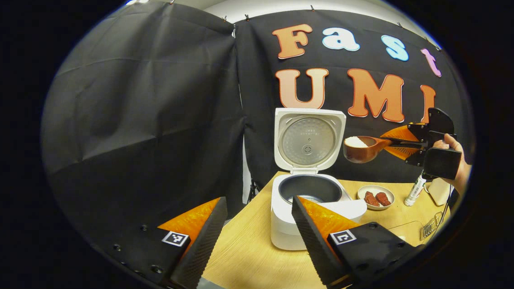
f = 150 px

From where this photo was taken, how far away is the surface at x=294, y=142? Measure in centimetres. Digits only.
49
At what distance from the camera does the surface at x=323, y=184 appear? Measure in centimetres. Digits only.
47
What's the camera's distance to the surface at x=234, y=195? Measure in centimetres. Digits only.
109
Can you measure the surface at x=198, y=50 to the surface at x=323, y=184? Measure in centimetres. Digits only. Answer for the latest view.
98
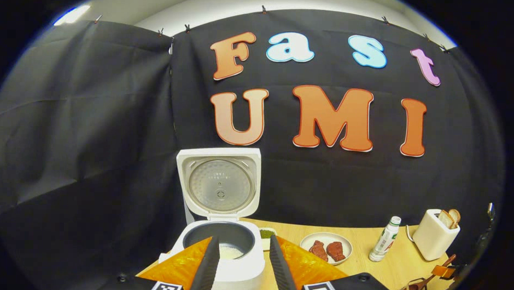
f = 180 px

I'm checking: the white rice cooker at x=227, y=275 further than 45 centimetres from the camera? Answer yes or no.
no
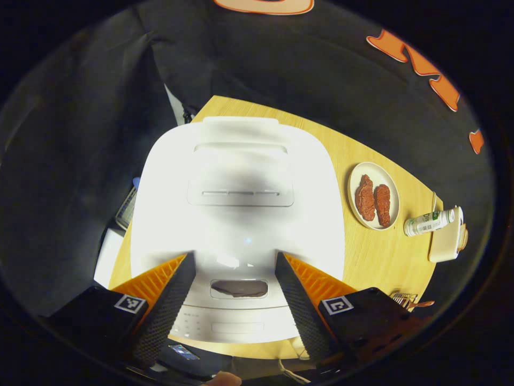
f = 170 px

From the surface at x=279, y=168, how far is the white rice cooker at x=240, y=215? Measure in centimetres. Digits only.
7
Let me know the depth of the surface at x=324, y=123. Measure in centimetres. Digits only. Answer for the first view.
44
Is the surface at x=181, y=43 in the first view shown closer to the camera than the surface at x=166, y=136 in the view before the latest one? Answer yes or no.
yes
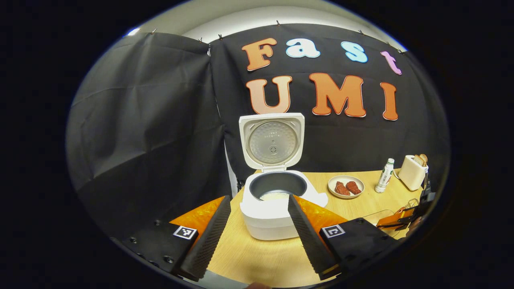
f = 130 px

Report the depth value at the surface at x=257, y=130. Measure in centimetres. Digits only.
47
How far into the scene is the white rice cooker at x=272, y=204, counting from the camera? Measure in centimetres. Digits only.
29
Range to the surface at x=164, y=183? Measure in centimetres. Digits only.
55
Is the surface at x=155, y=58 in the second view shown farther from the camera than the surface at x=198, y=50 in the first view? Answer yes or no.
yes
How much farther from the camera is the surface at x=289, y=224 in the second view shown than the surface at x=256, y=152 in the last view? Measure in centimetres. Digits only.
22
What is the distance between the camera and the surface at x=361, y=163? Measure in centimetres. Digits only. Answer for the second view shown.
66
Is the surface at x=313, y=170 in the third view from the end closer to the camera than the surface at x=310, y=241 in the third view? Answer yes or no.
no
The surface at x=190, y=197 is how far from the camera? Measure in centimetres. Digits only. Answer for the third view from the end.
51
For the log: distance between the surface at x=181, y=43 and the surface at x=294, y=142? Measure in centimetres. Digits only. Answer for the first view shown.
82
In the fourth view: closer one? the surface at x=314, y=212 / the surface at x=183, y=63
surface at x=314, y=212
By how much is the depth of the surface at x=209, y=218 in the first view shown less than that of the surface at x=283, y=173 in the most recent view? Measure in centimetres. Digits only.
42
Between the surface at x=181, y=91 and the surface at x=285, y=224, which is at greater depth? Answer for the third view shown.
surface at x=181, y=91
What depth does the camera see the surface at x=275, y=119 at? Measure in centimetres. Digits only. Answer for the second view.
81
